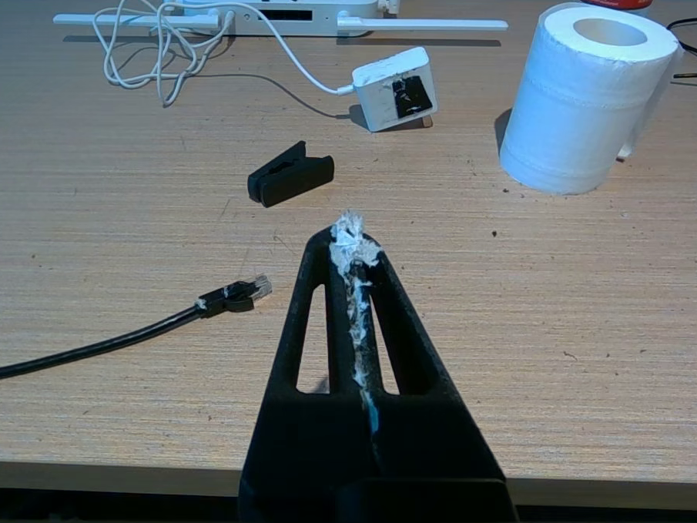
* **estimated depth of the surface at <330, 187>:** 37.1 cm
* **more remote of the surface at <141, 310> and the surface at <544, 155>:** The surface at <544, 155>
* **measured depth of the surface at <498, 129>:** 42.9 cm
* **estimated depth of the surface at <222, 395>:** 25.1 cm
